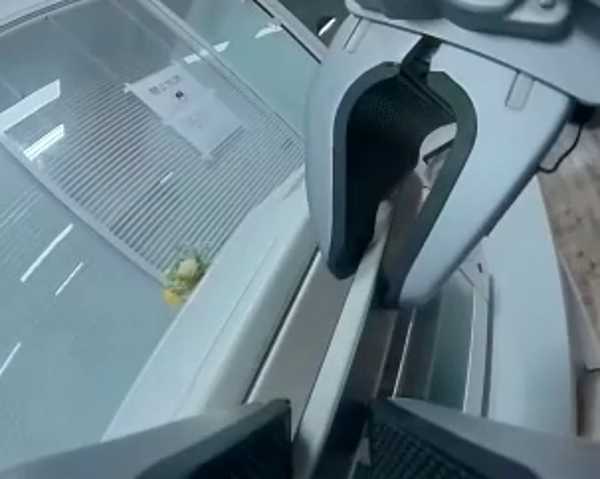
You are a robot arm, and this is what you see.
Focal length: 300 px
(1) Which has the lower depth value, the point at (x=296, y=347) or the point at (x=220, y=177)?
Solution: point at (x=296, y=347)
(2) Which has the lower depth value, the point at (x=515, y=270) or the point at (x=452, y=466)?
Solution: point at (x=452, y=466)
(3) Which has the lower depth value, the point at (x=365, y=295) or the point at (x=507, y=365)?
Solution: point at (x=365, y=295)
